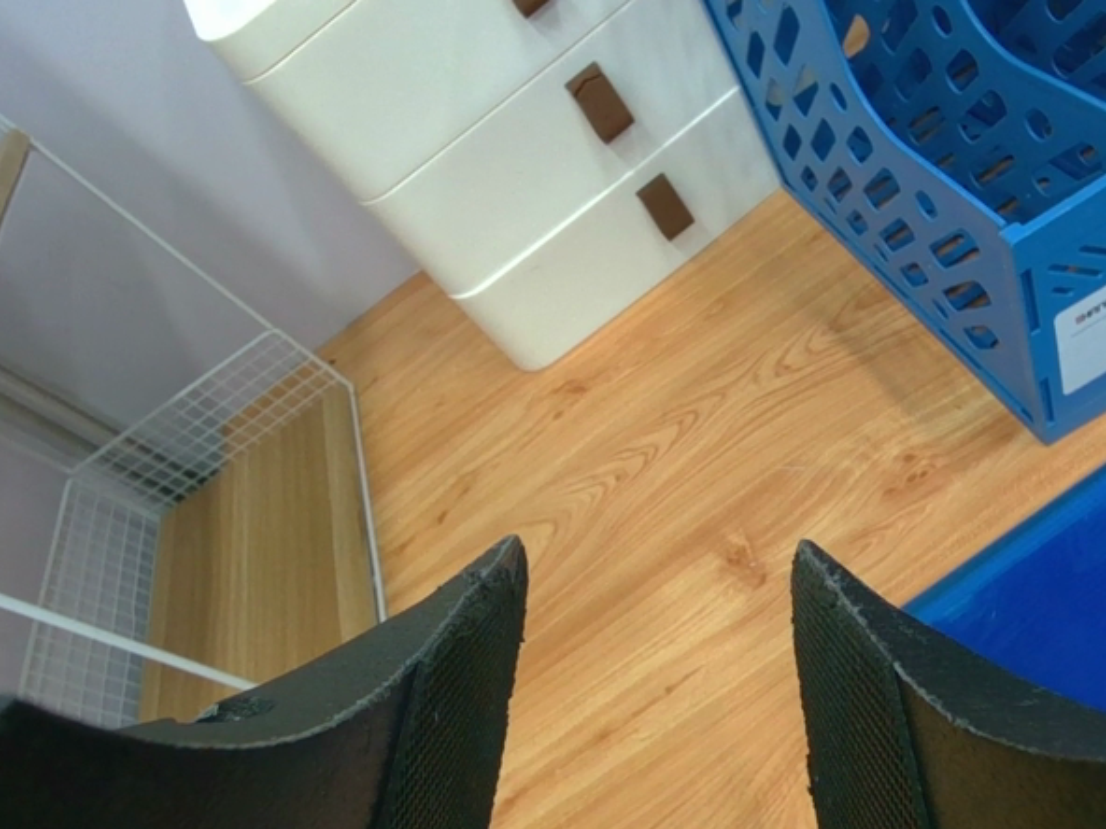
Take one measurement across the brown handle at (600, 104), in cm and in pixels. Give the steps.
True span: about 3.7 cm
Opposite edges: (580, 73), (621, 134)
Span in the image = sqrt((621 - 580)^2 + (134 - 73)^2) = 73 px
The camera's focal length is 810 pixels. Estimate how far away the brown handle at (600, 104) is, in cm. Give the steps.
Distance from the camera = focal length * true span / span in the image = 810 * 3.7 / 73 = 41.1 cm
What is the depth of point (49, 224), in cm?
55.1
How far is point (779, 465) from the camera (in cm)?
40.6
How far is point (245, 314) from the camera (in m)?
0.646
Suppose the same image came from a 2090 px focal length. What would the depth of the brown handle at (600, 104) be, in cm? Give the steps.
Distance from the camera = focal length * true span / span in the image = 2090 * 3.7 / 73 = 105.9 cm
